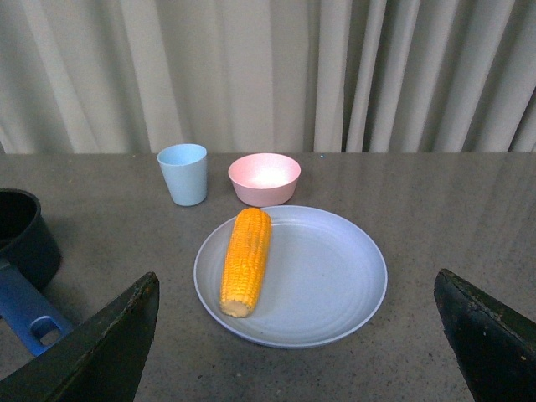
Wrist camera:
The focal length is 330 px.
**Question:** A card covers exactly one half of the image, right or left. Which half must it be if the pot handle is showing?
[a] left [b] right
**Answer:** b

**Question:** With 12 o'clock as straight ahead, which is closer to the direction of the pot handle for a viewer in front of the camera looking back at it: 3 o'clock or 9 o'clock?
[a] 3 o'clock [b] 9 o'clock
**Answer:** a

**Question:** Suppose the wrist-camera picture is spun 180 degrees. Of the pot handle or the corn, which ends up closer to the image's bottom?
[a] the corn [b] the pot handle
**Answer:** a

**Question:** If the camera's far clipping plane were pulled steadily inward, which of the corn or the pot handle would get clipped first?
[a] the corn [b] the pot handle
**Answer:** a

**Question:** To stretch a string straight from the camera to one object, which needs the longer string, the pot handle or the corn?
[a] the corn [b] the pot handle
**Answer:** a

